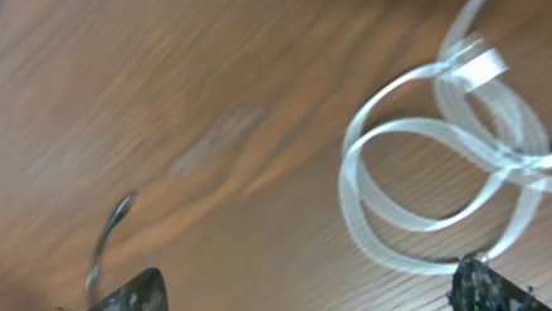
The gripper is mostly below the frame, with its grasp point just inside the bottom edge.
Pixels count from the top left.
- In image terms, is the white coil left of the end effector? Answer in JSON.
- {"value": false}
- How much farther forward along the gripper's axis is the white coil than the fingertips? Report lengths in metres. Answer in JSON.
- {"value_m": 0.124}
